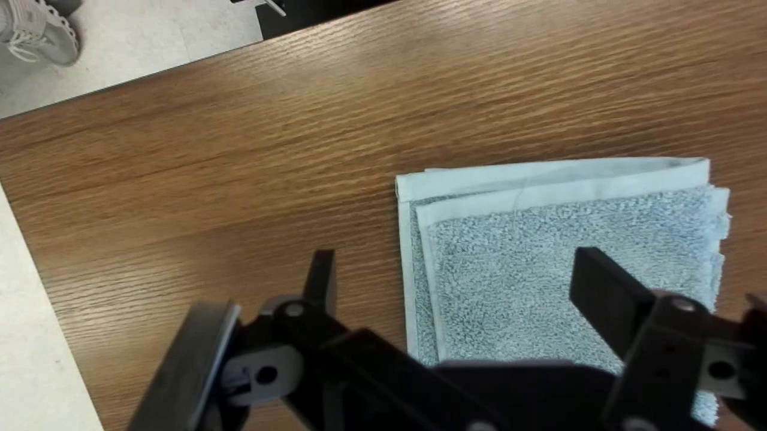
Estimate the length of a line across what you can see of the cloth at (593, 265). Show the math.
True size ≈ 19.1 cm
Edges: (403, 276), (724, 259)
Size in the image = √((724 − 403)² + (276 − 259)²) = 321 px
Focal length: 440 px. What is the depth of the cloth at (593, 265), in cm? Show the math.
Depth = focal length × true size / size in the image = 440 × 19.1 / 321 = 26.2 cm
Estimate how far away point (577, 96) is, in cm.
26.6
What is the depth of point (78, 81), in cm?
99.6
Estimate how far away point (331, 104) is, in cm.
28.0
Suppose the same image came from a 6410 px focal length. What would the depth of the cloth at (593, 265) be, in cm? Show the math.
Depth = focal length × true size / size in the image = 6410 × 19.1 / 321 = 381.4 cm
